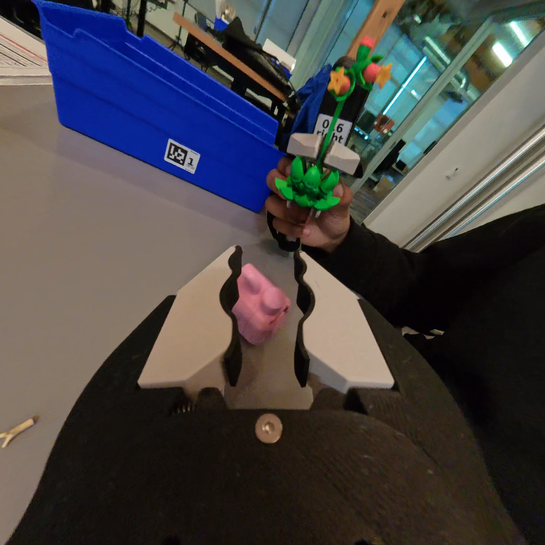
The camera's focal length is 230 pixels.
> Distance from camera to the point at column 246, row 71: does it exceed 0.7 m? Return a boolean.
True
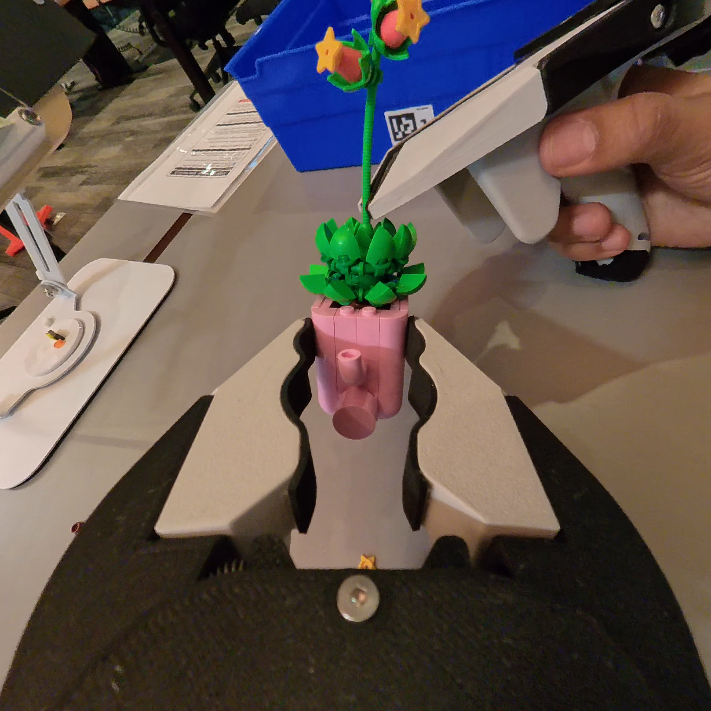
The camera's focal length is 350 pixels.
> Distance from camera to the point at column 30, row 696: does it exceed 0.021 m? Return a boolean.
True
